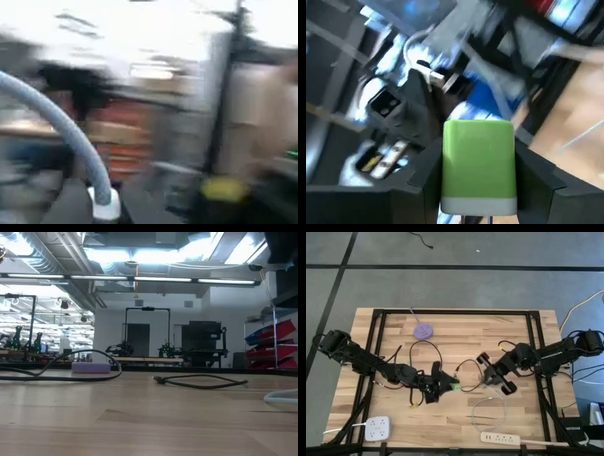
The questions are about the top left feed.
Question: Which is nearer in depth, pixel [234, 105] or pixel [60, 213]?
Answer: Pixel [60, 213] is in front.

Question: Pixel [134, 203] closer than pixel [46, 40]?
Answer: yes

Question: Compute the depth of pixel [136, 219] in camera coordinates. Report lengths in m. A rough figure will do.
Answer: Its depth is about 0.08 metres.

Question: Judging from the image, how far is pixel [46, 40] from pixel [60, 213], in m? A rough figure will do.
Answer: About 3.81 metres, straight-line.

